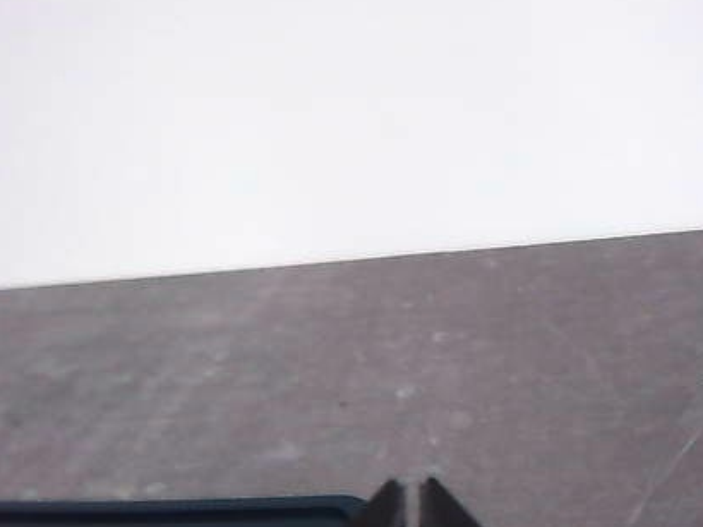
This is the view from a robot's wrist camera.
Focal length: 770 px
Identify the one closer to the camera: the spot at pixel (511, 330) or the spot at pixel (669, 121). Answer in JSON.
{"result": "spot at pixel (511, 330)"}
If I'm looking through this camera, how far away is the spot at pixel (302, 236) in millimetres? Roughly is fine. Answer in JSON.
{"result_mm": 754}
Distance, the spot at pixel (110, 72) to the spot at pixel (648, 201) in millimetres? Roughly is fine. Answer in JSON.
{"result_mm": 496}
